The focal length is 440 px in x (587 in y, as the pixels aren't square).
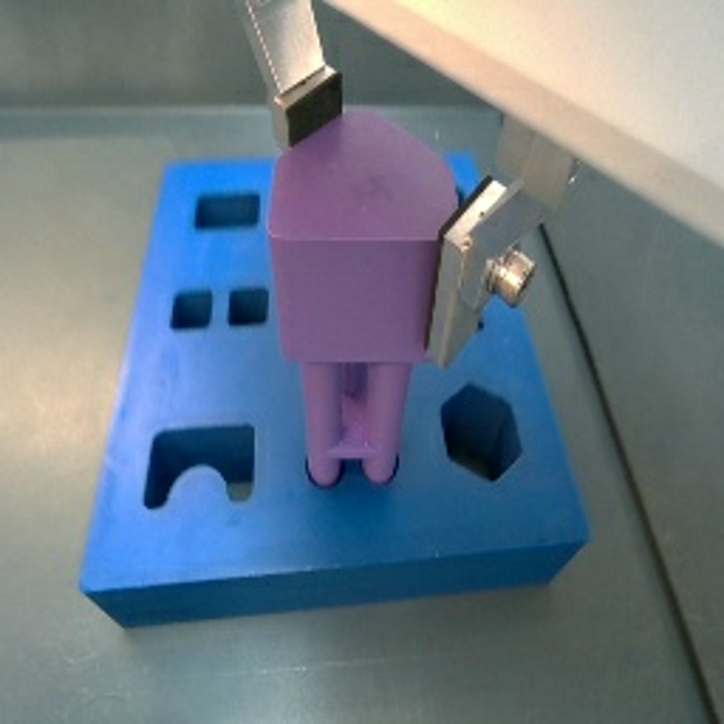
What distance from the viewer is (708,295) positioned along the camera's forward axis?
0.830 feet

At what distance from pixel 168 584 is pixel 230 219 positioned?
203 mm

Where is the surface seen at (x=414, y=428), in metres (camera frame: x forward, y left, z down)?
(0.226, -0.031, 0.026)

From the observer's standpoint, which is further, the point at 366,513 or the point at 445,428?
the point at 445,428

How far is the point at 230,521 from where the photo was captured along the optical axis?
0.20 m

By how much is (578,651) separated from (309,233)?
21.7cm

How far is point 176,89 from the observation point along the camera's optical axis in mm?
432

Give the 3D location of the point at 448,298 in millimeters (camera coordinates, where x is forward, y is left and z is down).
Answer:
(116, -25, -13)

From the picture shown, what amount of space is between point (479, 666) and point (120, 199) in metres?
0.38

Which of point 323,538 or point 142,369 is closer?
point 323,538

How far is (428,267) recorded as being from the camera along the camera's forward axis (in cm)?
11.8

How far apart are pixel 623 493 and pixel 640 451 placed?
0.02 meters

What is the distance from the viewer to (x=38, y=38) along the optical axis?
0.40 meters

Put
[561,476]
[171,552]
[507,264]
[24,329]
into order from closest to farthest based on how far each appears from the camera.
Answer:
[507,264], [171,552], [561,476], [24,329]

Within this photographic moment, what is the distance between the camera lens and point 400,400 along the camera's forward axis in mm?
170

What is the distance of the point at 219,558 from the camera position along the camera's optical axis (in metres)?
0.19

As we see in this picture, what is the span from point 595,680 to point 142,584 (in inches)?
8.62

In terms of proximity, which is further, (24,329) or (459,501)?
(24,329)

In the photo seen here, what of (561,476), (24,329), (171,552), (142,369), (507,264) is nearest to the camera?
(507,264)

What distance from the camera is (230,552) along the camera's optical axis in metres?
0.19

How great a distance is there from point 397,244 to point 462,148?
1.156 feet

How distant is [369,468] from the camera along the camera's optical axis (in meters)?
0.20

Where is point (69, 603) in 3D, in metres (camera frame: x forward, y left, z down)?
(0.227, 0.148, 0.094)
